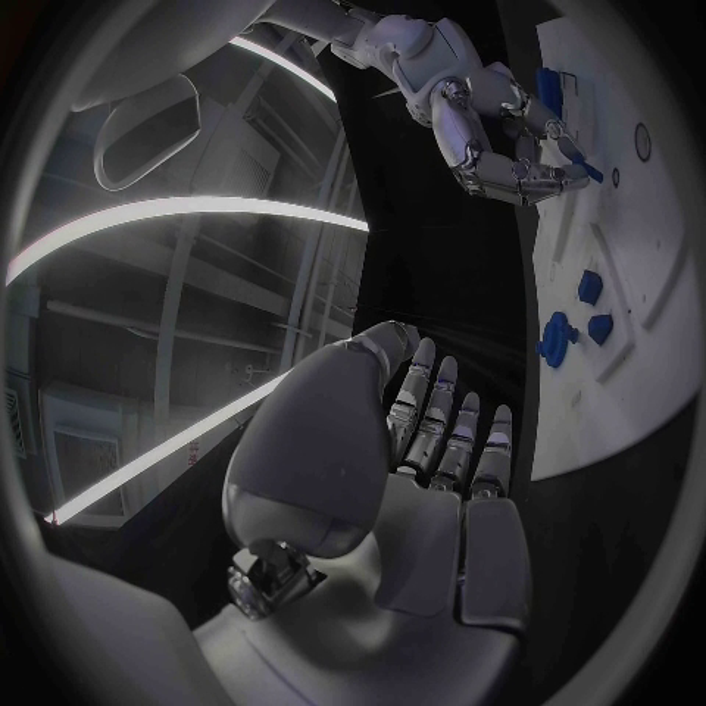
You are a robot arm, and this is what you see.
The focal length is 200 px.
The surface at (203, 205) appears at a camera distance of 98.1 centimeters.
